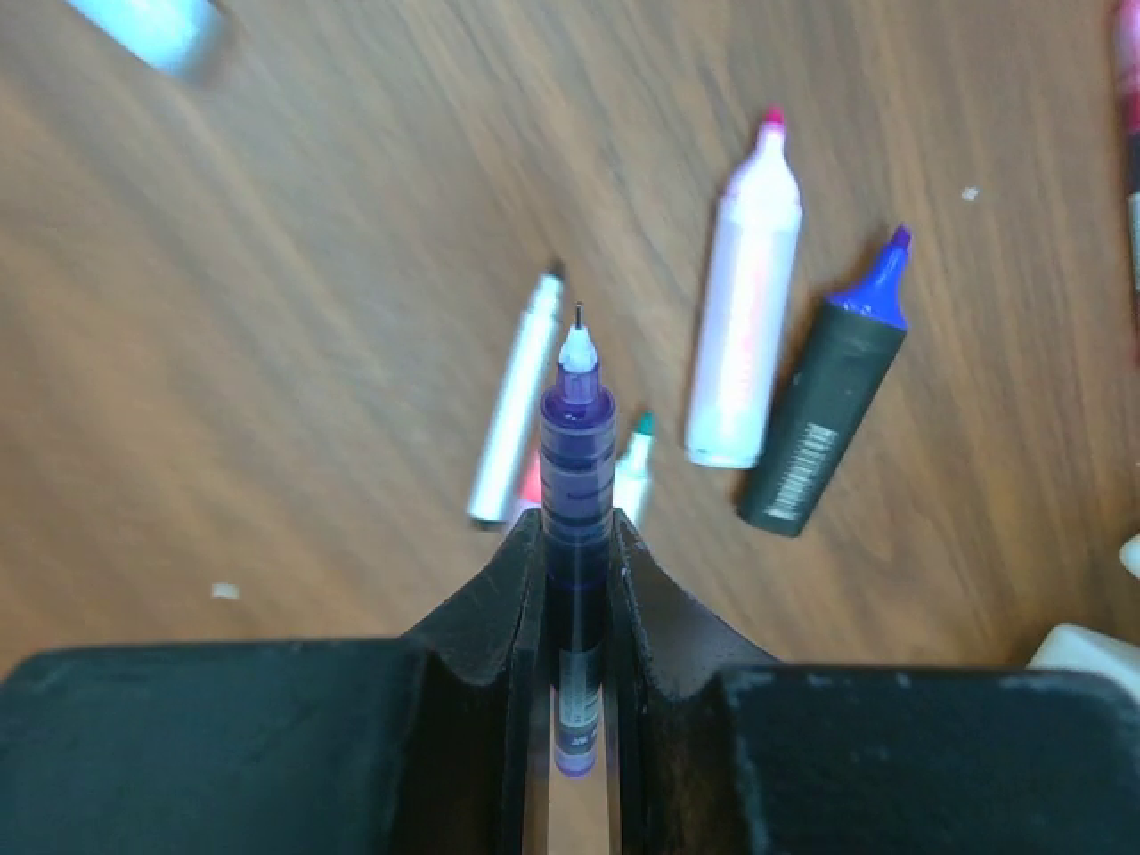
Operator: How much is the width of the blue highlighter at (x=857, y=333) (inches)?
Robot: 1.0
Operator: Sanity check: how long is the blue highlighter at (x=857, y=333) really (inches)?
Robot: 3.9
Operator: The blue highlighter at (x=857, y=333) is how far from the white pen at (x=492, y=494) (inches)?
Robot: 4.7
